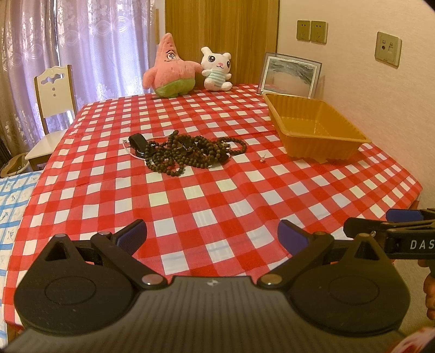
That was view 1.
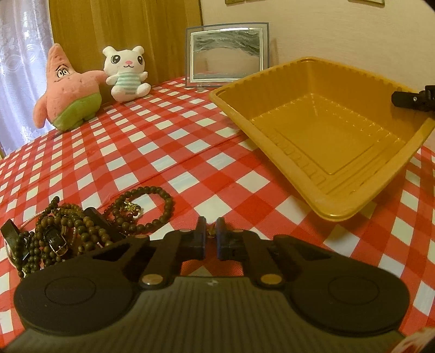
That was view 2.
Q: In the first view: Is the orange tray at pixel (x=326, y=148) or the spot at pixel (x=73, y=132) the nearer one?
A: orange tray at pixel (x=326, y=148)
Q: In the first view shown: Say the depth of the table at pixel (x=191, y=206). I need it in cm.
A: 27.9
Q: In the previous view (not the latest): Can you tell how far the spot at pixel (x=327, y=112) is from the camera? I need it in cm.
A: 49.0
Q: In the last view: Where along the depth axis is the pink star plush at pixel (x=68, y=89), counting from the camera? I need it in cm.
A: 36.0
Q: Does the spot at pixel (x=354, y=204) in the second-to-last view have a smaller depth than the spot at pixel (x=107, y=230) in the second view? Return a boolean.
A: False
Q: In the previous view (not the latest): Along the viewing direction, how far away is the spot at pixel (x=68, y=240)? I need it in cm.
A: 7.3
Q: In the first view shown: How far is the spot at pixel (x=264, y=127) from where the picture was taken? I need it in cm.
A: 48.9
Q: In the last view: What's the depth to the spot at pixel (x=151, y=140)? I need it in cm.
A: 30.7
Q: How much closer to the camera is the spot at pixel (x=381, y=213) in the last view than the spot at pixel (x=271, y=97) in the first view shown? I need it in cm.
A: 37.3
